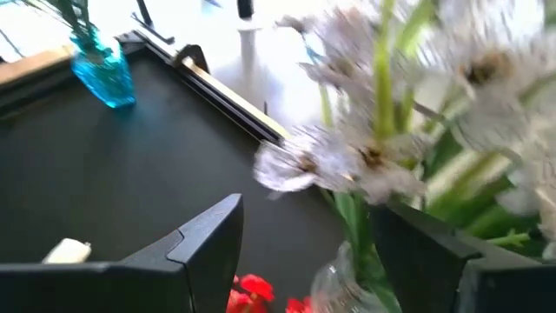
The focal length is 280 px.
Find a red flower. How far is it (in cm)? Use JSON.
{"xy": [254, 283], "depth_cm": 29.7}
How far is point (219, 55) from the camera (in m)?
2.134
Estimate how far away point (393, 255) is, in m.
0.085
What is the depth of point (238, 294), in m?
0.288
